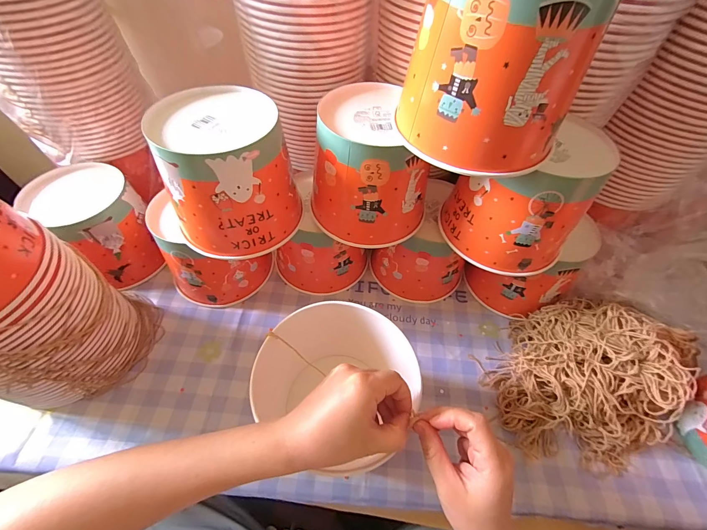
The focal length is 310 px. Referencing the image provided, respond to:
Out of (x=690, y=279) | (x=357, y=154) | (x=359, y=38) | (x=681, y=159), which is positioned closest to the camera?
(x=357, y=154)

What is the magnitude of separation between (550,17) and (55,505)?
441mm

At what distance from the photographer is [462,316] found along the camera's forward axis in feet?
1.658

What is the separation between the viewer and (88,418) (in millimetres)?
391

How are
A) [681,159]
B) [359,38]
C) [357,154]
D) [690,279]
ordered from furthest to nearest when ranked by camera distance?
[690,279], [681,159], [359,38], [357,154]

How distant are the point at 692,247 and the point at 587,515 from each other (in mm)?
385

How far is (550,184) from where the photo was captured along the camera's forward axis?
313mm

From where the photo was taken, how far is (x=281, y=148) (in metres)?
0.336

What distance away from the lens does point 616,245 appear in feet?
1.444

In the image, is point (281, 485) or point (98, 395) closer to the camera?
point (281, 485)

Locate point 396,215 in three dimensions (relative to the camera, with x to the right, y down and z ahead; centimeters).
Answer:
(5.1, -5.9, 37.2)

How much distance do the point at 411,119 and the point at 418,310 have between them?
0.306 m

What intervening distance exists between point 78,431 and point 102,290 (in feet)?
0.568

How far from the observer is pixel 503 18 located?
0.203 metres

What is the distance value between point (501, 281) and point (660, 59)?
0.309 metres

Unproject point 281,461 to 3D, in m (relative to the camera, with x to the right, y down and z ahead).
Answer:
(-0.051, 0.141, 0.224)

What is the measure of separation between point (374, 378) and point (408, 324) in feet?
0.843

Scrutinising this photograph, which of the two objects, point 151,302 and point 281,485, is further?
point 151,302

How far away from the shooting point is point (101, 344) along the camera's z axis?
15.23 inches

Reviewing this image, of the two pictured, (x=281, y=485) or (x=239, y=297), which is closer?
(x=281, y=485)

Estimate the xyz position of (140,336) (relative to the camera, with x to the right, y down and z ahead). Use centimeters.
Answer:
(-30.9, 10.3, 45.4)

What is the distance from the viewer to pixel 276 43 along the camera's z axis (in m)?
0.352

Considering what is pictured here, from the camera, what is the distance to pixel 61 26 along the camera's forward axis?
369 millimetres
